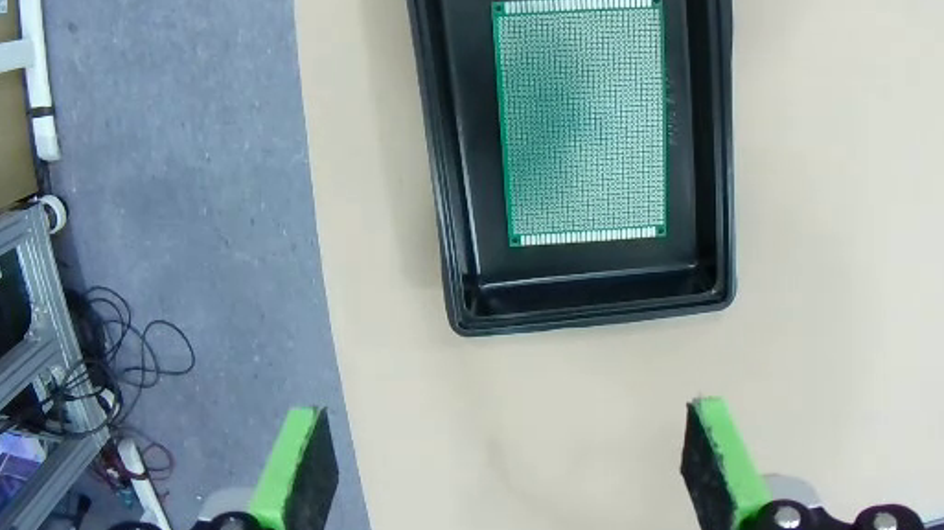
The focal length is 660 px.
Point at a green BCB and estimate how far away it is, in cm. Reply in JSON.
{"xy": [582, 124], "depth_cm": 31.2}
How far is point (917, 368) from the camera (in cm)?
35.7
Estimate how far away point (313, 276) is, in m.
1.30
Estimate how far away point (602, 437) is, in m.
0.37
